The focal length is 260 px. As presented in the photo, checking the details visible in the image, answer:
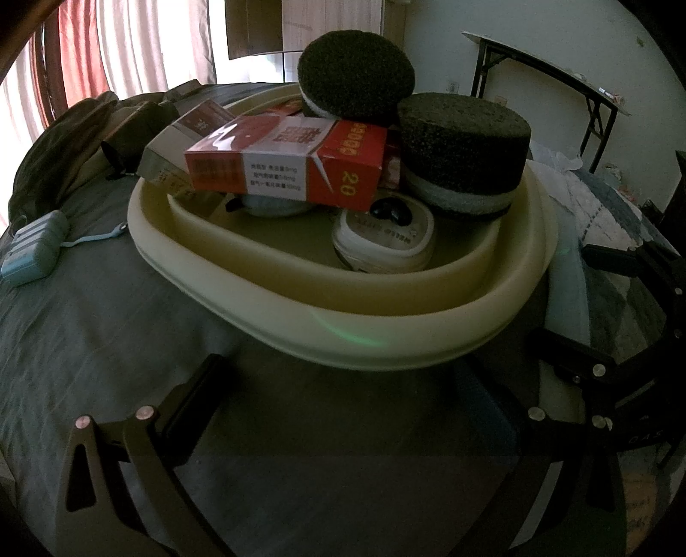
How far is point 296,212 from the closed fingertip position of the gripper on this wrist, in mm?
77

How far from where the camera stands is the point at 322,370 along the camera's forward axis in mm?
107

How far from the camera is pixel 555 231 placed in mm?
110

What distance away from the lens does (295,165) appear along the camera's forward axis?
94 millimetres

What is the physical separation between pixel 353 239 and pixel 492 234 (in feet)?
0.213

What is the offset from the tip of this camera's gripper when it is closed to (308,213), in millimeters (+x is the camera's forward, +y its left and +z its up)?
(11, 18, 74)

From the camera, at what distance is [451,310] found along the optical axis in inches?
3.01

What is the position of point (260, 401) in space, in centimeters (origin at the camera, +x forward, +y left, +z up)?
(9.8, 3.4, -4.9)

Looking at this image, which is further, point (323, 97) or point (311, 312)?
point (323, 97)

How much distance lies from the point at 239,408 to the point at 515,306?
0.379ft

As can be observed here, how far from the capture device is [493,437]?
2.67 inches

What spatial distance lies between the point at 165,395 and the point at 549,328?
7.52 inches

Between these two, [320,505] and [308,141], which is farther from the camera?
[308,141]

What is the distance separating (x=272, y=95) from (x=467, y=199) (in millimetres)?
216

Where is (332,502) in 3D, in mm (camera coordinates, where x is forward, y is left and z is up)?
(74, 3, -82)

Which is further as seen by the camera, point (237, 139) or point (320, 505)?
point (237, 139)

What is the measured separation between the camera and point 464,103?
0.103 metres

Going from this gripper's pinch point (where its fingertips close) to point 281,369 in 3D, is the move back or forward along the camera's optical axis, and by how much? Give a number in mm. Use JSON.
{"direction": "back", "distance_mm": 24}

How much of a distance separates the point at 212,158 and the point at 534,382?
0.601 ft

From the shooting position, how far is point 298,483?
0.258 feet

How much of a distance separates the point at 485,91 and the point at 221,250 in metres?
2.058

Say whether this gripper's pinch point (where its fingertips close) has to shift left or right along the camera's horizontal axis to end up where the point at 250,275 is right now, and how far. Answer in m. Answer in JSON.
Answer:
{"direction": "left", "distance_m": 0.037}

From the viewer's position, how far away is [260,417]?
0.095 meters

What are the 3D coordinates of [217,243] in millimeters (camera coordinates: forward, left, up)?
(106, 55, 18)

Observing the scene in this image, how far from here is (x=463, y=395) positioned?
0.304 feet
